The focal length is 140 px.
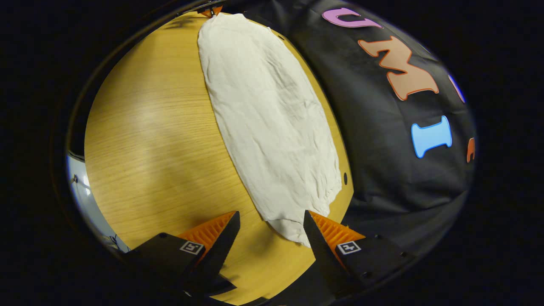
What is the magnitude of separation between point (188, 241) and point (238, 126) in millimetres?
146

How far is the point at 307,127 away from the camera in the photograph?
0.842 ft

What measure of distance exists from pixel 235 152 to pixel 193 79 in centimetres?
12.2

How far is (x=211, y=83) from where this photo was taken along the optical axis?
0.137 meters

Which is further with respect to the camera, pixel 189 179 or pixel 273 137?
pixel 273 137

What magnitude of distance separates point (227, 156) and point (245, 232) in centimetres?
10.4

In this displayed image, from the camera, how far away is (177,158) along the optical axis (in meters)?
0.103

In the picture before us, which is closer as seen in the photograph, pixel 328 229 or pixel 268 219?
pixel 328 229

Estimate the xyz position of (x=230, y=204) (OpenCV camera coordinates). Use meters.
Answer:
(-0.045, 0.059, 0.134)

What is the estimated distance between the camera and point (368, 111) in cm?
45.1

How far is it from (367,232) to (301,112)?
84.5 cm

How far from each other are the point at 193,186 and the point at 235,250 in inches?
3.92

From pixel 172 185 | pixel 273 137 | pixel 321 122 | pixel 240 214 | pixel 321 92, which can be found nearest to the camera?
pixel 172 185

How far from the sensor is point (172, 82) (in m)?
0.100

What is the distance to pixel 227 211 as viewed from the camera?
0.424ft

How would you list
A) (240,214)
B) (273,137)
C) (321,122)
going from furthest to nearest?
(321,122) → (273,137) → (240,214)

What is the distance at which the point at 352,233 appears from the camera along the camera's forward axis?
0.082 metres

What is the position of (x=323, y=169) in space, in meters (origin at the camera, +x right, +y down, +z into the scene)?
(0.116, 0.035, 0.292)

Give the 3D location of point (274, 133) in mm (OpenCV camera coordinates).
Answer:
(3, -38, 197)

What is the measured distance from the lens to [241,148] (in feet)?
0.513

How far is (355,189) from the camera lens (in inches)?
23.16

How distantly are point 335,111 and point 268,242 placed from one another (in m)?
0.629

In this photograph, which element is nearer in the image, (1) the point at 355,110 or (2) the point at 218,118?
(2) the point at 218,118
